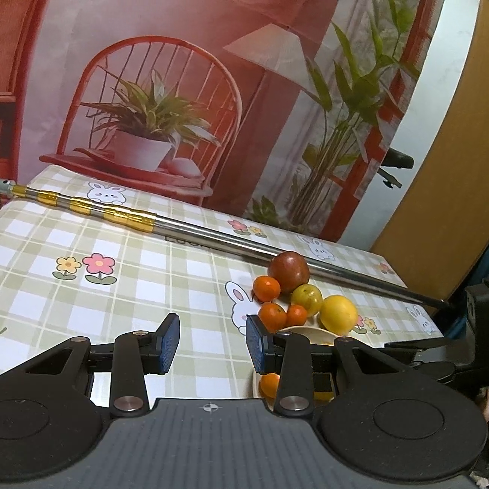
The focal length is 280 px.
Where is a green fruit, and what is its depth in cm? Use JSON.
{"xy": [307, 296], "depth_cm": 36.4}
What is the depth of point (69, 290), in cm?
27.6
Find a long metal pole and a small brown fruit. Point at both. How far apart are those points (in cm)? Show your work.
Long metal pole: at (144, 221), depth ≈ 40.4 cm
Small brown fruit: at (288, 267), depth ≈ 38.6 cm
Offset in the image plane ≈ 21.7 cm
Depth offset = 40.4 − 38.6 = 1.8 cm
Total distance = √(offset in the image plane² + depth offset²) = √(21.7² + 1.8²) = 21.8 cm
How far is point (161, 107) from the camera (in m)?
0.575
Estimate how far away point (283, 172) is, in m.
0.741
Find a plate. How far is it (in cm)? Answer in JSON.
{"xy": [317, 335], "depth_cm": 32.8}
